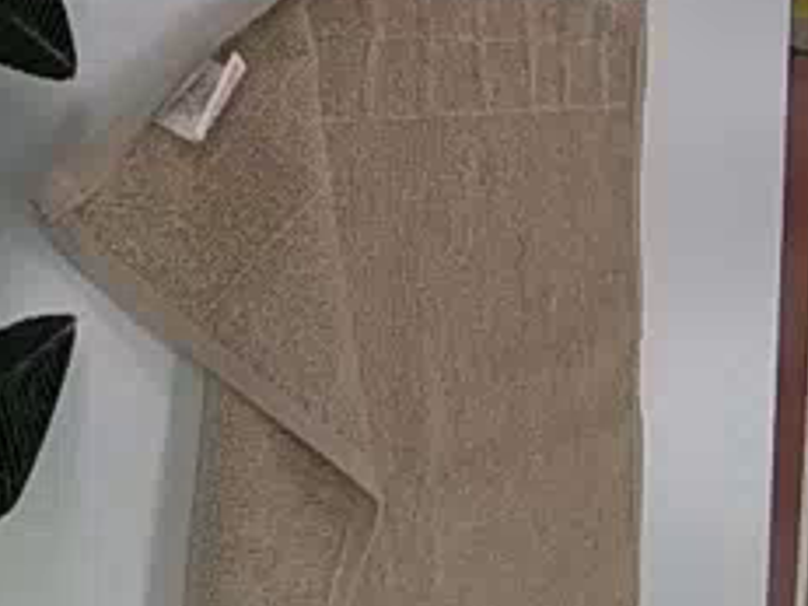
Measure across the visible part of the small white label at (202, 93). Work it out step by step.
True span ≈ 3.2 cm
Edge pixels: (174, 135), (229, 54)
Span in pixels = √((229 − 174)² + (135 − 54)²) = 98 px
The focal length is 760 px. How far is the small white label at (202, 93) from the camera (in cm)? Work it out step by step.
Depth = focal length × true span ÷ span in pixels = 760 × 3.2 ÷ 98 = 24.8 cm
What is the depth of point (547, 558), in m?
0.36
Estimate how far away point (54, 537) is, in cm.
21.8
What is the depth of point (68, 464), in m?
0.22
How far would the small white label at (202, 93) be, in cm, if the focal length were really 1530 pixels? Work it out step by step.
Depth = focal length × true span ÷ span in pixels = 1530 × 3.2 ÷ 98 = 50.0 cm
